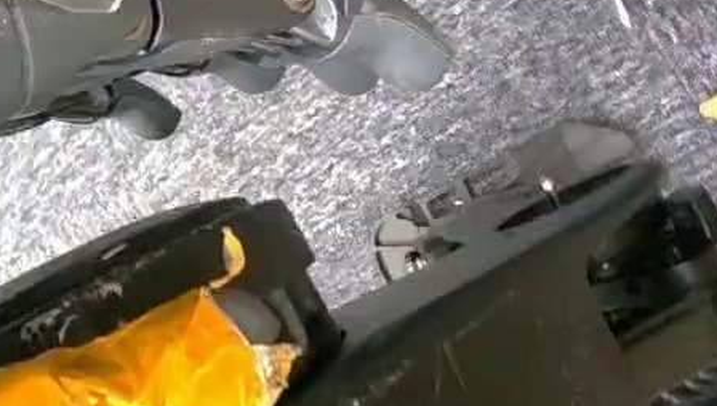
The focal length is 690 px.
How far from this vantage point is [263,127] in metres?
0.402

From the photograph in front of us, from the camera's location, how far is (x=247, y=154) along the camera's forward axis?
408mm

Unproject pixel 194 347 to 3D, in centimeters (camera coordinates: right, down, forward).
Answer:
(-2.1, 1.8, 8.3)

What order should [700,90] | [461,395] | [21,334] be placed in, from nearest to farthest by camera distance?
[21,334]
[461,395]
[700,90]

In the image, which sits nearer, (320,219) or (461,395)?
(461,395)

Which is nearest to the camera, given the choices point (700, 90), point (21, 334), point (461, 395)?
point (21, 334)

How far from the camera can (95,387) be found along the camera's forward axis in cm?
7.5

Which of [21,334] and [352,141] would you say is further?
[352,141]

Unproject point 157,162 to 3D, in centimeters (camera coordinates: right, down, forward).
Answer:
(-12.7, -2.6, 42.6)

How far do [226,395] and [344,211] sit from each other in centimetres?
31.4

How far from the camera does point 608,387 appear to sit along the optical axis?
0.406 feet

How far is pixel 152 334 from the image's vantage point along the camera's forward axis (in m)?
0.082

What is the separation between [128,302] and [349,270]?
31.7cm

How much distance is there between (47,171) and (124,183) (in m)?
0.065

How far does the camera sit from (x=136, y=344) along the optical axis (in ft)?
0.264

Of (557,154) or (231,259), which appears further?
(557,154)

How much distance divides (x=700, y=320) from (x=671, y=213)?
30 millimetres

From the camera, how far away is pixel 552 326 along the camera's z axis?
0.397 feet

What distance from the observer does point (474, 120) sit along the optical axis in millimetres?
364

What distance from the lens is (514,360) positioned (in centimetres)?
11.3

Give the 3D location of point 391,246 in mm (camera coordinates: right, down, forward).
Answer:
(17, 24, 379)

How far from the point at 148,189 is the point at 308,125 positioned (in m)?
0.118
